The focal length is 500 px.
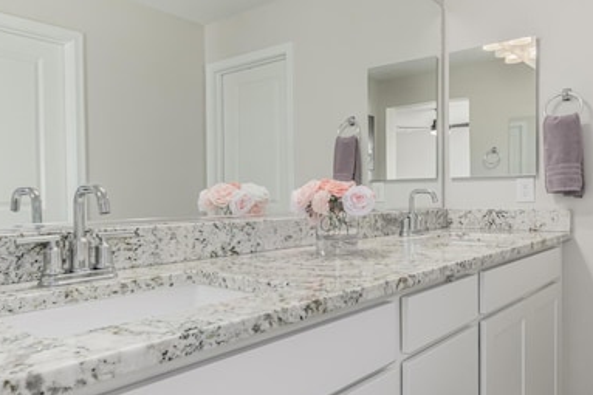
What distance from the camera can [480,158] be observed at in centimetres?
243

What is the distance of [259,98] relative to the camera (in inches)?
65.9

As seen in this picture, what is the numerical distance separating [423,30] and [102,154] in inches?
69.0

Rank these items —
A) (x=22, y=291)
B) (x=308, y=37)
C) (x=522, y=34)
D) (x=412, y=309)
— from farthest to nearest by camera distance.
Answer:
1. (x=522, y=34)
2. (x=308, y=37)
3. (x=412, y=309)
4. (x=22, y=291)

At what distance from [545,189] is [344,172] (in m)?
0.93

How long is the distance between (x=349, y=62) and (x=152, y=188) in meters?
1.06

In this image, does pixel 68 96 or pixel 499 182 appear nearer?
pixel 68 96

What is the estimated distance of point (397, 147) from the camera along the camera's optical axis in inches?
91.4

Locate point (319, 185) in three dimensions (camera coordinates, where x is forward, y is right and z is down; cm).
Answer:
(155, 7, -4)

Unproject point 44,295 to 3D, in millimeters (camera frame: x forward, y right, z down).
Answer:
(944, -472, 182)

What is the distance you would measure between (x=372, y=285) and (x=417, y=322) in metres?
0.24

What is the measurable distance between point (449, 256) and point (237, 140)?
2.40 feet

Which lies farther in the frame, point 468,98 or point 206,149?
point 468,98

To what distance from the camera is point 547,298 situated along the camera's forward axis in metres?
1.97

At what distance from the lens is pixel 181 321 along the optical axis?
28.1 inches

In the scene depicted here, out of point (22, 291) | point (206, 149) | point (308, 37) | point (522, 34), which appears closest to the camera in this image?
point (22, 291)

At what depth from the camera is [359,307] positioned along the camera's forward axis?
1.03 meters

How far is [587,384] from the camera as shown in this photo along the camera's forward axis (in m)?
2.16

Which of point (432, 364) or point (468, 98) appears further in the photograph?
point (468, 98)

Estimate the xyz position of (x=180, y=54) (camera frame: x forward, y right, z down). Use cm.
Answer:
(143, -33, -41)

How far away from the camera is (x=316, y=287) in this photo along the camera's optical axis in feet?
3.20

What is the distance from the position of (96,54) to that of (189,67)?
0.93 feet

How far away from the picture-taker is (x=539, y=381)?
190 centimetres
